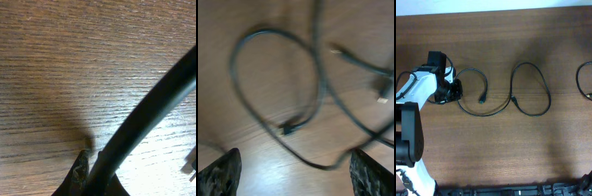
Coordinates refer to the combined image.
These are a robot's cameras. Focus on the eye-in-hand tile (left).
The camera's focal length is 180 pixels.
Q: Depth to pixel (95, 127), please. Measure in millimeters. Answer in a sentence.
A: The z-distance from the camera to pixel (95, 127) is 96 mm.
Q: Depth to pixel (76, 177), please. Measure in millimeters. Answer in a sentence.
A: The z-distance from the camera to pixel (76, 177) is 65 mm.
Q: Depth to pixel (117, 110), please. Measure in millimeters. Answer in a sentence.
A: The z-distance from the camera to pixel (117, 110) is 96 mm.
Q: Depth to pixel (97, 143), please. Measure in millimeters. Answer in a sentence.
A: The z-distance from the camera to pixel (97, 143) is 101 mm.
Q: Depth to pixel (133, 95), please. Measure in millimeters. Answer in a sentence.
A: The z-distance from the camera to pixel (133, 95) is 95 mm.
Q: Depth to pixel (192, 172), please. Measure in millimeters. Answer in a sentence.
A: The z-distance from the camera to pixel (192, 172) is 137 mm.
